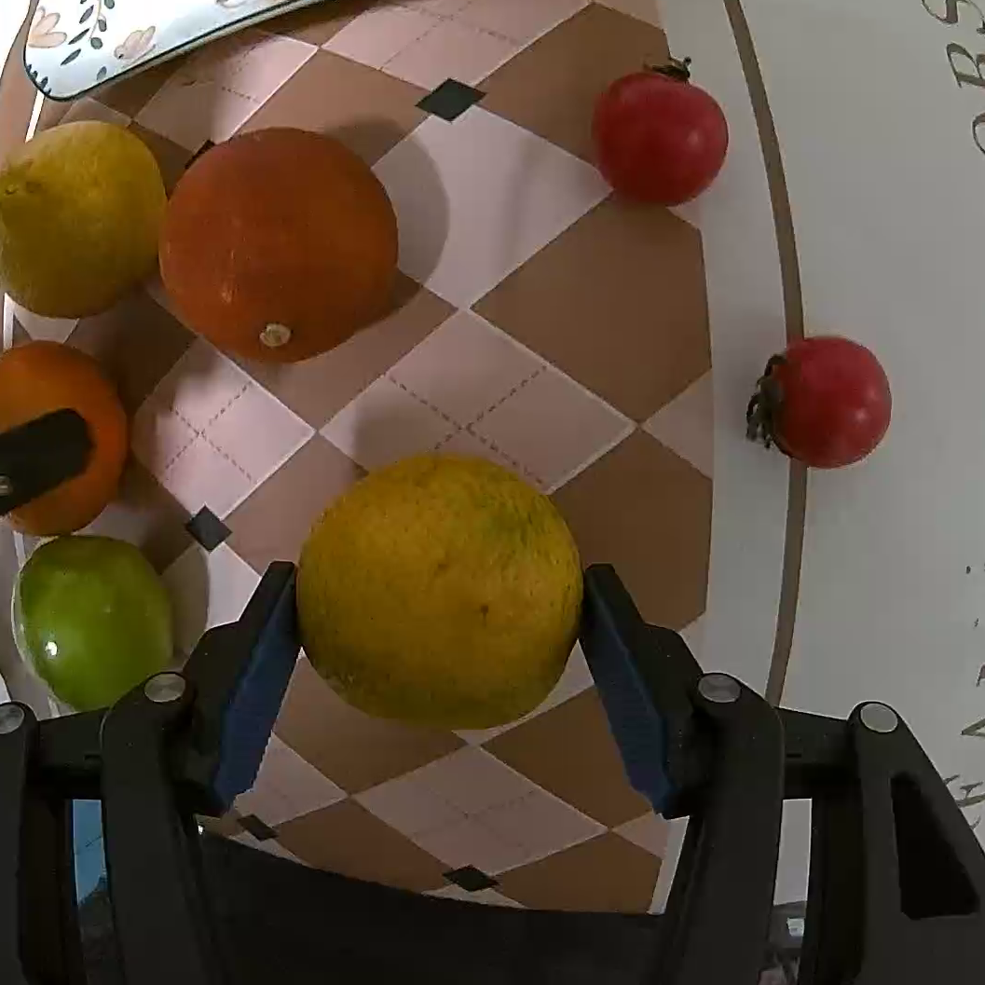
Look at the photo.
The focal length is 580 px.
- I'm wondering how far the green fruit seen at column 94, row 603 is from the yellow fruit seen at column 441, row 578. Answer in cm.
- About 11.2 cm.
- the yellow fruit seen at column 441, row 578 broader than 3.2 cm
Reply YES or NO.
- YES.
- Looking at this photo, what's the depth of the green fruit seen at column 94, row 603 (cm)?
- About 13.7 cm.
- Please report the distance between the lens and the yellow fruit seen at column 441, row 578. Answer in cm.
- About 9.0 cm.
